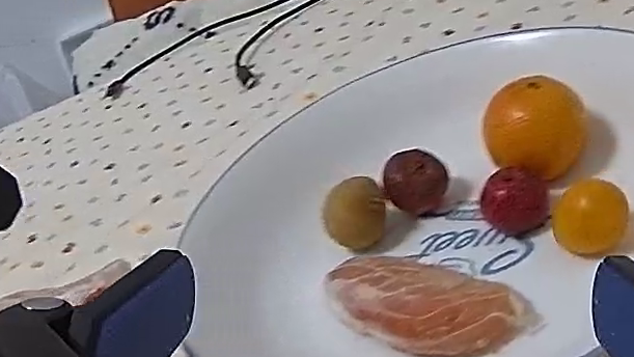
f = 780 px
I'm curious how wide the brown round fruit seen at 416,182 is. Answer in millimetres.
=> 25 millimetres
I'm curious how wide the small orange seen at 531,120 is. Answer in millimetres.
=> 38 millimetres
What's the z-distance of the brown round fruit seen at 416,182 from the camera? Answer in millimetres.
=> 294 millimetres
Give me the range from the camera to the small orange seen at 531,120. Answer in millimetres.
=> 279 millimetres
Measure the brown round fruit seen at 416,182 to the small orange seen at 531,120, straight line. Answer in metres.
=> 0.050 metres
